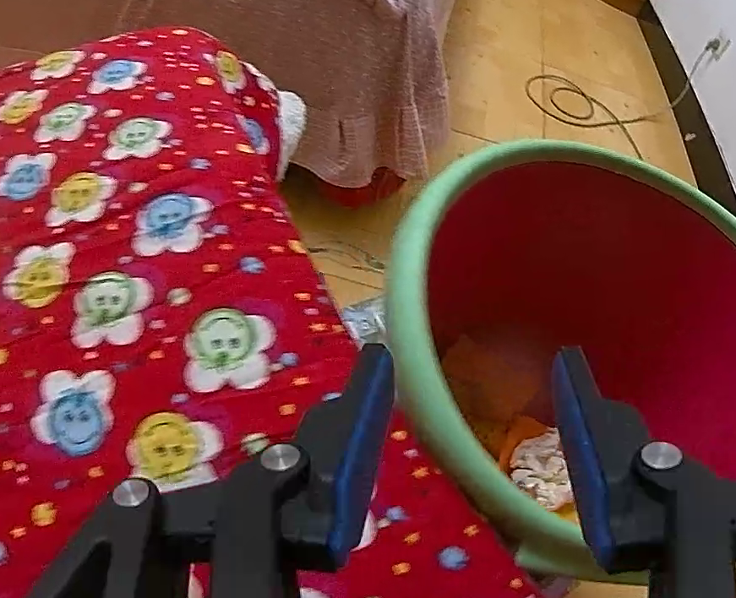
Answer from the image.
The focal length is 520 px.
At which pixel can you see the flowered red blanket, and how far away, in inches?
<89, 343>, 8.0 in
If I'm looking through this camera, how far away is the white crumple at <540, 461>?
~14.9 in
